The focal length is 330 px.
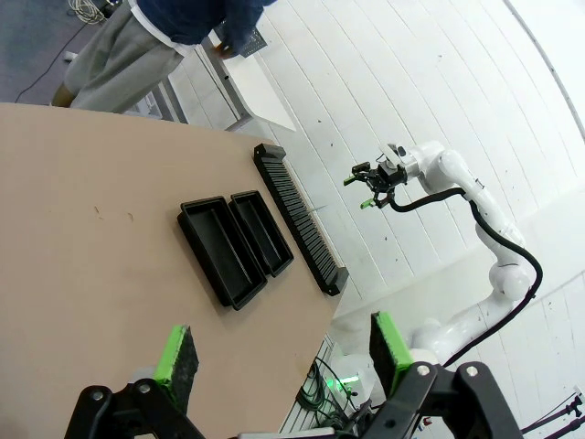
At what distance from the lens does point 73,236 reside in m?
0.327

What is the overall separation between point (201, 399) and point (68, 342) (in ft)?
0.630

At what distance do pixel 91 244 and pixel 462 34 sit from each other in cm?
215.4

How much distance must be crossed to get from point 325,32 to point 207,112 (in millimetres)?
1017

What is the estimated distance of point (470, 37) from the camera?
1590 millimetres

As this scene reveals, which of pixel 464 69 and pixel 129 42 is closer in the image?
pixel 129 42

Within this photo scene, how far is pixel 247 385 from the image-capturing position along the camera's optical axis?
469mm

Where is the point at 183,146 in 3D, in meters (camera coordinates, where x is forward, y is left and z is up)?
(0.627, 0.217, 0.154)

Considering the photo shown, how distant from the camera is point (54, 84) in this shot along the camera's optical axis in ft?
4.609

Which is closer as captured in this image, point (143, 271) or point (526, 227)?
point (143, 271)

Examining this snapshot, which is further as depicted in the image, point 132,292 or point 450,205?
point 450,205

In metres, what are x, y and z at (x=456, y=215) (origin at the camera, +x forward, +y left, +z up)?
(1.812, -0.984, 0.051)

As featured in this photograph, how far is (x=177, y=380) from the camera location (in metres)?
0.104

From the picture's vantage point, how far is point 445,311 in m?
1.883

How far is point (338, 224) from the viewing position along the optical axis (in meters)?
2.066

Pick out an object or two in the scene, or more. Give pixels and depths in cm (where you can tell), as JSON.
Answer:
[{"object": "trays", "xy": [220, 251]}, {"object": "rack", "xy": [297, 220], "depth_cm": 95.0}]

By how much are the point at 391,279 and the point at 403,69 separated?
4.252 feet

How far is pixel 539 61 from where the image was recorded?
1454 mm
